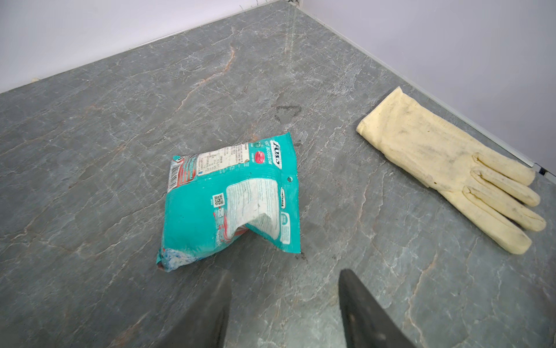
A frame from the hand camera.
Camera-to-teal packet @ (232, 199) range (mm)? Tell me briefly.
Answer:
The camera is 198 mm from the teal packet @ (232, 199).
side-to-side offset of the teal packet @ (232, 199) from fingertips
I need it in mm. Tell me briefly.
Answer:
Something like 48 mm to the left.
